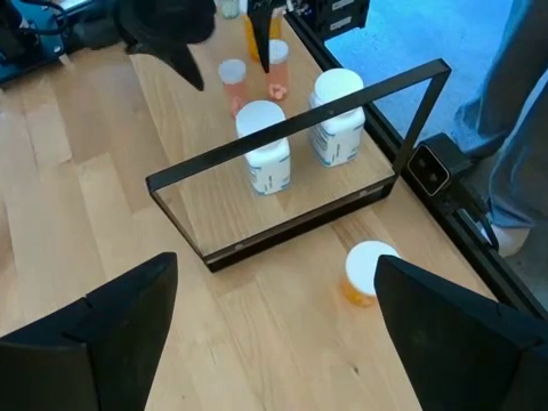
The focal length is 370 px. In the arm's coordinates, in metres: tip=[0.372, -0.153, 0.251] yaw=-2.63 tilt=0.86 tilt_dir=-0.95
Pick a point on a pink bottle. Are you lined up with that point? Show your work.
Pink bottle: at (232, 69)
Where the gripper would land if lowered straight down: (293, 367)
Gap right in the image ≈ -0.040 m
Gap up in the image ≈ 0.251 m
Image right, in the arm's axes = (cos(yaw), sin(yaw)) = (cos(-2.63), sin(-2.63)) = (-0.872, -0.490)
Image up, in the arm's axes = (-sin(yaw), cos(yaw)) = (0.490, -0.872)
Move = gap right × image right + gap up × image up = -0.040 × (-0.872, -0.490) + 0.251 × (0.490, -0.872) = (0.158, -0.199) m
Target = tip + move = (0.372, -0.153) + (0.158, -0.199) = (0.530, -0.352) m
Distance to move = √(0.158² + (-0.199)²) = 0.254 m
Lined up (within 0.02 m)? 0.254 ≥ 0.02, so no
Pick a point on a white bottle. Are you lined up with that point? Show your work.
White bottle: at (259, 114)
Where the gripper would land if lowered straight down: (293, 367)
Gap right in the image ≈ -0.014 m
Gap up in the image ≈ 0.174 m
Image right, in the arm's axes = (cos(yaw), sin(yaw)) = (cos(-2.63), sin(-2.63)) = (-0.872, -0.490)
Image up, in the arm's axes = (-sin(yaw), cos(yaw)) = (0.490, -0.872)
Move = gap right × image right + gap up × image up = -0.014 × (-0.872, -0.490) + 0.174 × (0.490, -0.872) = (0.097, -0.145) m
Target = tip + move = (0.372, -0.153) + (0.097, -0.145) = (0.469, -0.298) m
Distance to move = √(0.097² + (-0.145)²) = 0.174 m
Lined up (within 0.02 m)? 0.174 ≥ 0.02, so no
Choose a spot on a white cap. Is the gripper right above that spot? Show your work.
White cap: at (361, 263)
Where the gripper would land if lowered straight down: (293, 367)
Gap right in the image ≈ 0.060 m
Gap up in the image ≈ 0.071 m
Image right, in the arm's axes = (cos(yaw), sin(yaw)) = (cos(-2.63), sin(-2.63)) = (-0.872, -0.490)
Image up, in the arm's axes = (-sin(yaw), cos(yaw)) = (0.490, -0.872)
Move = gap right × image right + gap up × image up = 0.060 × (-0.872, -0.490) + 0.071 × (0.490, -0.872) = (-0.018, -0.091) m
Target = tip + move = (0.372, -0.153) + (-0.018, -0.091) = (0.354, -0.244) m
Distance to move = √((-0.018)² + (-0.091)²) = 0.093 m
Lined up (within 0.02 m)? 0.093 ≥ 0.02, so no
